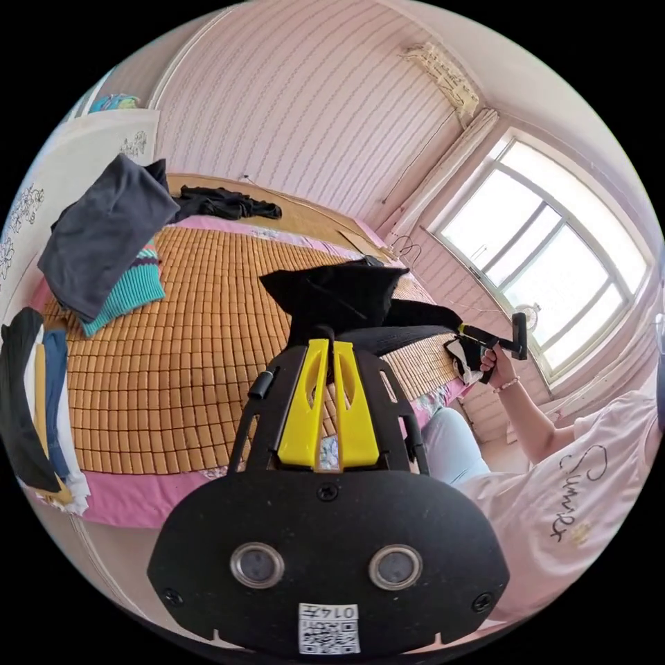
Query: Point [236, 307] and point [427, 250]: which one is nearer to the camera?
Options: point [236, 307] | point [427, 250]
Result: point [236, 307]
Query: Depth of point [484, 233] from the viewer?
Options: 1.17 meters | 1.79 meters | 2.72 meters | 0.77 meters
Result: 1.79 meters
Query: Which is further into the scene, point [492, 220] or point [258, 270]?
Options: point [492, 220] | point [258, 270]
Result: point [492, 220]
Query: If I'm looking through this camera, how far away is point [173, 329]?
Options: 0.18 meters | 0.85 meters | 1.83 meters | 0.39 meters
Result: 0.39 meters
Query: In this picture, how far from the camera is point [420, 195]?
Options: 8.40 meters | 4.02 meters | 1.92 meters
Result: 1.92 meters
Query: How long would a straight line from point [484, 233] to point [236, 307] be?
Options: 4.93 meters | 2.80 meters | 1.59 meters | 8.69 meters
Result: 2.80 meters
